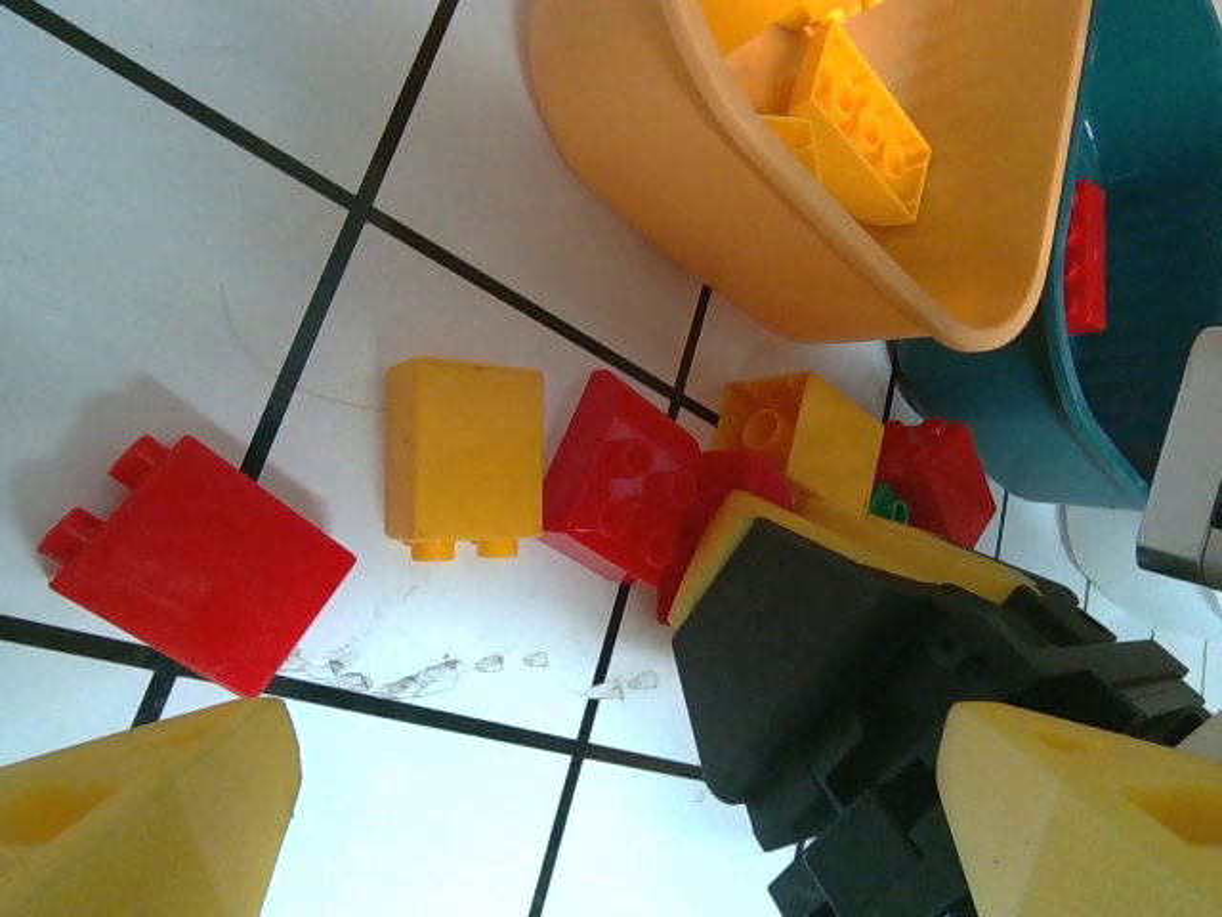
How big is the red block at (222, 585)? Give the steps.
True size ≈ 3.8 cm
Endpoints: (117, 508), (299, 641)
Size in pixels = √((299 − 117)² + (641 − 508)²) = 225 px
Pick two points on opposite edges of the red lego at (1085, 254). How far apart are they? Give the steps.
True size ≈ 6.7 cm
Endpoints: (1085, 180), (1085, 333)
Size in pixels = 333 − 180 = 153 px
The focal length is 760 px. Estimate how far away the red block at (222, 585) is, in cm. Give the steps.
Distance = focal length × true size ÷ size in pixels = 760 × 3.8 ÷ 225 = 12.8 cm
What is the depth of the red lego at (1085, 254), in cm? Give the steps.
Distance = focal length × true size ÷ size in pixels = 760 × 6.7 ÷ 153 = 33.3 cm
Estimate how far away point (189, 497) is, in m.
0.130
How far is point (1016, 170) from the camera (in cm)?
23.8
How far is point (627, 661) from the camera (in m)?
0.205
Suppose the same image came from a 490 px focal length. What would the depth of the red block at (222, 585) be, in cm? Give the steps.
Distance = focal length × true size ÷ size in pixels = 490 × 3.8 ÷ 225 = 8.3 cm
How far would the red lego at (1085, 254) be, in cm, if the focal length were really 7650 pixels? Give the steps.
Distance = focal length × true size ÷ size in pixels = 7650 × 6.7 ÷ 153 = 335.0 cm
